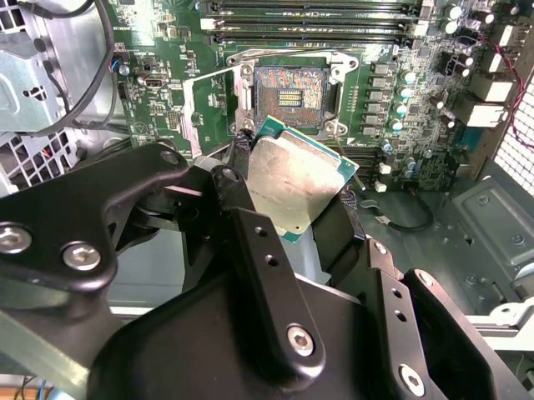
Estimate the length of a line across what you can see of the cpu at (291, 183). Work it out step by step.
Physical size ≈ 3.9 cm
Endpoints: (249, 159), (327, 204)
Size in pixels = √((327 − 249)² + (204 − 159)²) = 90 px
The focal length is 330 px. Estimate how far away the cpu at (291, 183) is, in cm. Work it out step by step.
Distance = focal length × physical size / size in pixels = 330 × 3.9 / 90 = 14.3 cm
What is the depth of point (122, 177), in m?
0.089
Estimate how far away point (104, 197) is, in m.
0.080
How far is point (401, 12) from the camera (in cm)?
23.3
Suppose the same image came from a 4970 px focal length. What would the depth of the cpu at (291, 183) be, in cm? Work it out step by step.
Distance = focal length × physical size / size in pixels = 4970 × 3.9 / 90 = 215.4 cm
